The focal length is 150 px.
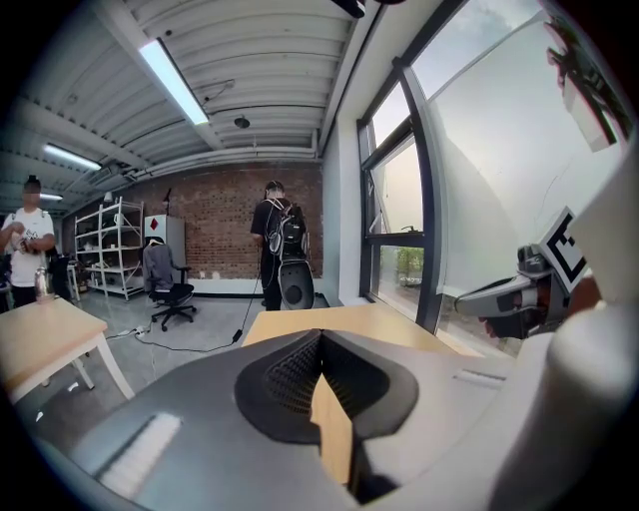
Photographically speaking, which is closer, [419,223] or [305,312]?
[305,312]

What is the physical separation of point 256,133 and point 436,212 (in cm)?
292.2

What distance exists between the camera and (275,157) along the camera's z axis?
2340mm

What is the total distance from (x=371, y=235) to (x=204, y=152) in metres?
3.605

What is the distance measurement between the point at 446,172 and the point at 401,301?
3.739 feet

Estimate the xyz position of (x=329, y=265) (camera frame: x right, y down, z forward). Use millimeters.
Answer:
(142, 158, 2193)

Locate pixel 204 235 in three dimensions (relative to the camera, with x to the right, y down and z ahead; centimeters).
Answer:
(-221.2, -38.6, 244.4)

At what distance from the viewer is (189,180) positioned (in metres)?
2.274

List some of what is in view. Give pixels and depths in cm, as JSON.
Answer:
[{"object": "tabletop", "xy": [350, 318], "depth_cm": 59.0}]

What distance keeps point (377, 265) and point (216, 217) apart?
285.8 centimetres

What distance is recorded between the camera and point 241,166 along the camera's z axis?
2.429m

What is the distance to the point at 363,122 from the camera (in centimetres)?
150.5

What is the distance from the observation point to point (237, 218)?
2519 millimetres

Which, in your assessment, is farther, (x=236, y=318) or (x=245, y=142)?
(x=245, y=142)

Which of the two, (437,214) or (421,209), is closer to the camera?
(437,214)

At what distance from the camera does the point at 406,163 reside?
1.056m

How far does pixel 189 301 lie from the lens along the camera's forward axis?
7.175ft

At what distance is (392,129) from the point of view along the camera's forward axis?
1126mm
